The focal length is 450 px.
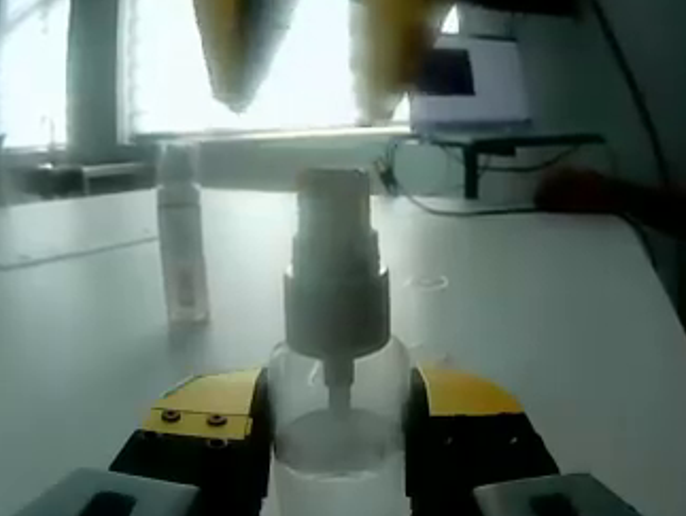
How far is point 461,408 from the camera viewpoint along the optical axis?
0.090 m

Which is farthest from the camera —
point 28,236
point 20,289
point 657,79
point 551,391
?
point 657,79

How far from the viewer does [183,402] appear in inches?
3.46

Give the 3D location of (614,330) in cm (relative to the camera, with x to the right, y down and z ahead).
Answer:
(17.2, 5.3, 25.0)

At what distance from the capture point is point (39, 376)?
0.656ft

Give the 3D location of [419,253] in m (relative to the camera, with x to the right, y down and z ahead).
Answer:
(0.081, -0.004, 0.477)

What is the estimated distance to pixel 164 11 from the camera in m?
1.776

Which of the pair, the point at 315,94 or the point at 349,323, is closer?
the point at 349,323

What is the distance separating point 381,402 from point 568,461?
0.355 feet

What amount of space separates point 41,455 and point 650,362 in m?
0.293

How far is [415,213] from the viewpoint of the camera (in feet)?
2.427

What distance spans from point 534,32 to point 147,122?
1751 mm

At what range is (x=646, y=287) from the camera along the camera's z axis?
0.312m

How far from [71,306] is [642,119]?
1.120 metres

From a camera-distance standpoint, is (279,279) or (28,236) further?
(28,236)

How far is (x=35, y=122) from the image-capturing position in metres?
2.548

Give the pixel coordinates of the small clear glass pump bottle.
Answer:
(338,483)

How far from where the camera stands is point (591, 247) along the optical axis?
455 mm
